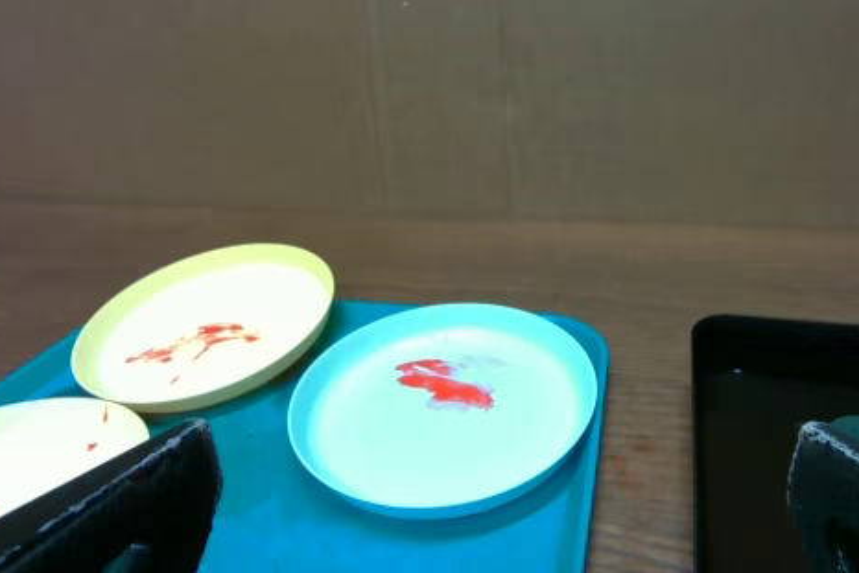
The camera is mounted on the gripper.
Tapping the yellow-green plate at column 10, row 452 on its left edge sends it which way, toward the centre or away from the centre of the image?

toward the centre

Compared with the spot now at the image centre, does the yellow-green plate at column 10, row 452 slip out of the picture later or earlier when the camera turns left?

later

